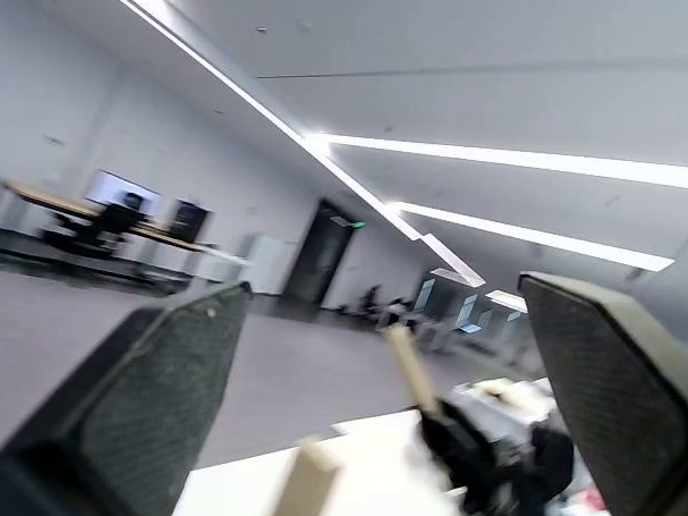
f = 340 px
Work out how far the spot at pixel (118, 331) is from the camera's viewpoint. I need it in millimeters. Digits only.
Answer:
63
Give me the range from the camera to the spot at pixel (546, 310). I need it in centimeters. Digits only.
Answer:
8.1
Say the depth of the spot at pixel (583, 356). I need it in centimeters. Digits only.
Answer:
6.7
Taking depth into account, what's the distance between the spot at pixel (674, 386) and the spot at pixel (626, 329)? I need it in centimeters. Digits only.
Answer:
1.2
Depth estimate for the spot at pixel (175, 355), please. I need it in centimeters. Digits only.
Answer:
6.4
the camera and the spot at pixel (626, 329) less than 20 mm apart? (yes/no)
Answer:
No.
